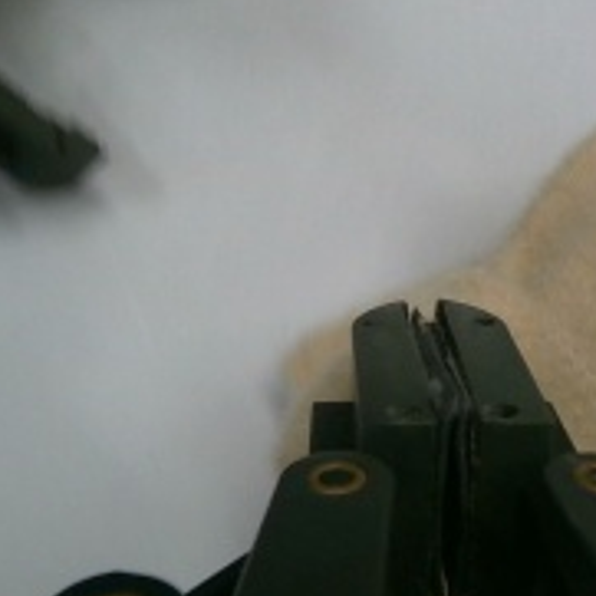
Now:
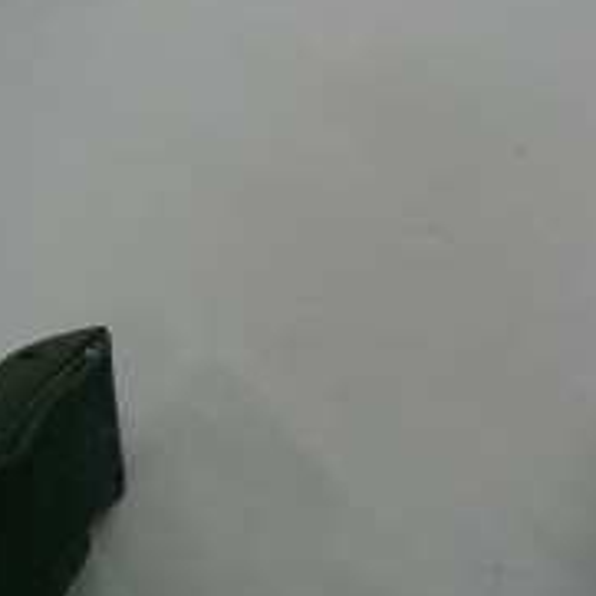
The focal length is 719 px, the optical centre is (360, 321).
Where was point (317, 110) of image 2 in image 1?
out of view
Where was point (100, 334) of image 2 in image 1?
on the gripper
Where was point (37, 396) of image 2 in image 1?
on the gripper
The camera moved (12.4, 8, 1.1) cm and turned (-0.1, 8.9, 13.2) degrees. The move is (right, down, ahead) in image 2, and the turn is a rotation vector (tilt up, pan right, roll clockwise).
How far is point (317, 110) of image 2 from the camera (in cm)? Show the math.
Same point in image 1: out of view, so can't triangulate
Depth ≈ 13.4 cm
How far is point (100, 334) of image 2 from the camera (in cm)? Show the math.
Same point in image 1: it moves with the camera, so can't triangulate
Depth ≈ 8.5 cm
